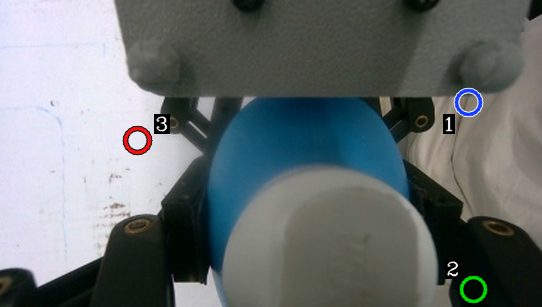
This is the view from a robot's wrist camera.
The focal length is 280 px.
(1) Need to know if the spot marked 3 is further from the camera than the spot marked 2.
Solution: Yes.
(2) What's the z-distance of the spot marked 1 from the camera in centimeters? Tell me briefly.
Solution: Measured from the camera, the spot marked 1 is 39.5 cm away.
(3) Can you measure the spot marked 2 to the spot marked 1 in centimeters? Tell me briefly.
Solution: Measured point to point, the spot marked 2 and the spot marked 1 are 41.9 cm apart.
